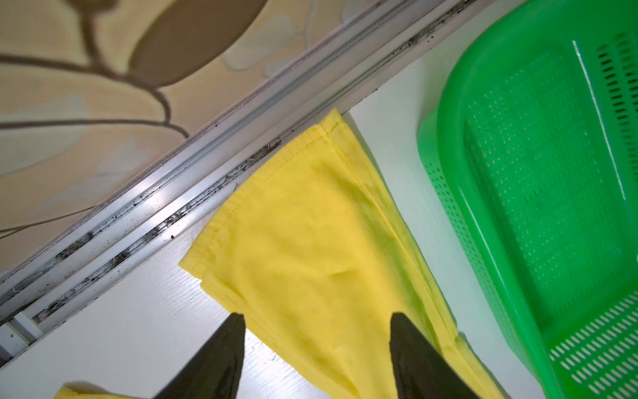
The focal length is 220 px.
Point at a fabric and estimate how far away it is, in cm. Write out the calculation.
Pixel: (304, 254)
Opposite edges: (271, 348), (419, 252)
Span in the image = sqrt((419 - 271)^2 + (348 - 252)^2) = 176 px
Physical span: about 19.3 cm
Depth = focal length * physical span / span in the image = 220 * 19.3 / 176 = 24.1 cm
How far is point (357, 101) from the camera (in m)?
0.225
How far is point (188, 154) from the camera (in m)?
0.254
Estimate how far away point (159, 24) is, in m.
0.107
